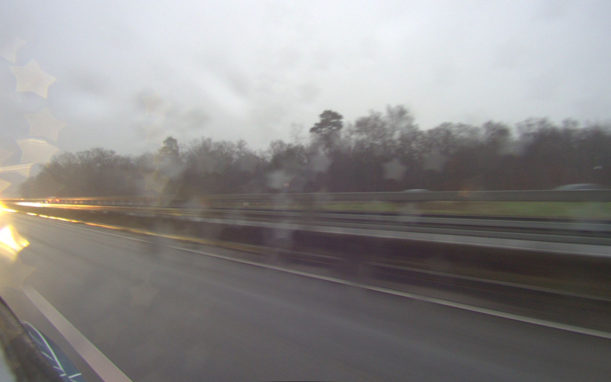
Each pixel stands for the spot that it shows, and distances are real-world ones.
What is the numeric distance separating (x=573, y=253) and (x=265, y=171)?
166 ft

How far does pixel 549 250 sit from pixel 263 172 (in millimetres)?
50555

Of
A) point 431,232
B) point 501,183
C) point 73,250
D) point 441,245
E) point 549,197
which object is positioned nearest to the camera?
point 549,197

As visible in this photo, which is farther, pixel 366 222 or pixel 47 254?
pixel 47 254

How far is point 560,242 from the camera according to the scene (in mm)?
4998

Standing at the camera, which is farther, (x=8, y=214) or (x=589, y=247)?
(x=8, y=214)

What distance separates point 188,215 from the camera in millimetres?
12179

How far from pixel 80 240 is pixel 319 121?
481 inches

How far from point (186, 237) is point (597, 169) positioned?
10289 mm

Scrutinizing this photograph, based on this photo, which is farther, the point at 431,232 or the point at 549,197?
the point at 431,232

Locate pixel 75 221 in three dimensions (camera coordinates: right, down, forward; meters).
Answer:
(-13.95, 1.87, 19.64)

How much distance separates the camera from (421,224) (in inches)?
253

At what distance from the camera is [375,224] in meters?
7.03

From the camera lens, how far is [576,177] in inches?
196

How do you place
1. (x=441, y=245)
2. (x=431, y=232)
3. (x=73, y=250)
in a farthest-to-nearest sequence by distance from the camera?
1. (x=73, y=250)
2. (x=441, y=245)
3. (x=431, y=232)

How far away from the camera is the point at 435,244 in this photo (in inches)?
253

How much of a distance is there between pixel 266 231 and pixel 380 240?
3981 millimetres

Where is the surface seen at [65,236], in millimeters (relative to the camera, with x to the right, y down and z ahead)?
(-9125, 1742, 12331)

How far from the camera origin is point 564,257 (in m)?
4.97

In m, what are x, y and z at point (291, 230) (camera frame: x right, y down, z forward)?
(-0.28, 1.22, 9.74)

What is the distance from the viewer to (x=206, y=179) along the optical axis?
187 ft

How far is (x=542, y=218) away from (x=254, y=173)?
64263 mm

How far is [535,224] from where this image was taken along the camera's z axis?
5190mm
